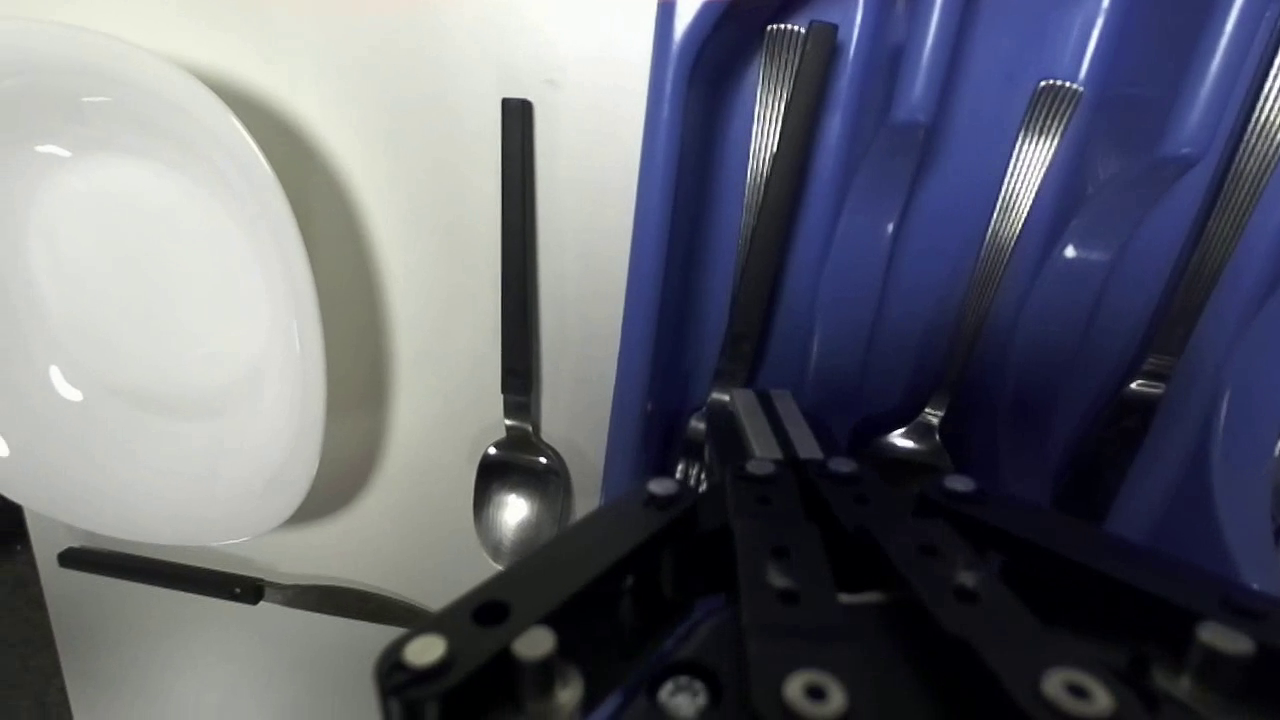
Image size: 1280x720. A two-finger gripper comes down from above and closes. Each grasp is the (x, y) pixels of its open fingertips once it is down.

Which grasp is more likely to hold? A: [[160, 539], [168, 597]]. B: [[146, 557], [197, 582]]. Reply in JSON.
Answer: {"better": "A", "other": "too_narrow"}

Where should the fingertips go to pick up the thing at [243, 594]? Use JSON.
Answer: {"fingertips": [[162, 543], [170, 594]]}

